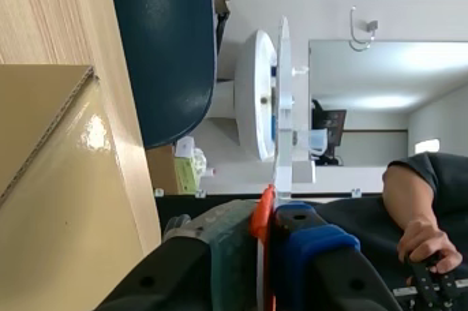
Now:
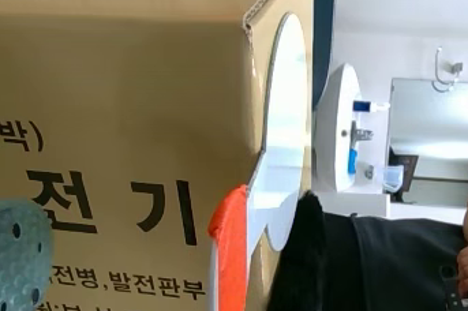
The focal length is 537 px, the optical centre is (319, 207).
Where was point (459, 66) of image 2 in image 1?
[374, 24]
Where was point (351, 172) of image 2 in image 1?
[274, 139]
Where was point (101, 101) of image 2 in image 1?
out of view
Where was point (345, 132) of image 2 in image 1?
[265, 100]
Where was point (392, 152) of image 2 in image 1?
[318, 111]
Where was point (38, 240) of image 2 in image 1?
out of view
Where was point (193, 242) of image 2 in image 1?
out of view
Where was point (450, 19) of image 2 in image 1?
out of view
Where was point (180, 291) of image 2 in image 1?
out of view
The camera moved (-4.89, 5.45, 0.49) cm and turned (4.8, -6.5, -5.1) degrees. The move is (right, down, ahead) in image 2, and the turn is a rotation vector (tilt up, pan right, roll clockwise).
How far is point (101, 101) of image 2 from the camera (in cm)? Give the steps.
In image 1: out of view, so can't triangulate
Depth by eye: about 12.0 cm
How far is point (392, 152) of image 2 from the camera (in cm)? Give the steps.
In image 1: (318, 111)
Lens distortion: small
Without the rotation = (318, 111) rotated by (-4.8, 6.5, 5.1) degrees = (385, 159)
Disparity in x = 385 - 392 = -7 px, too small to triangulate
Depth by eye: about 321.1 cm
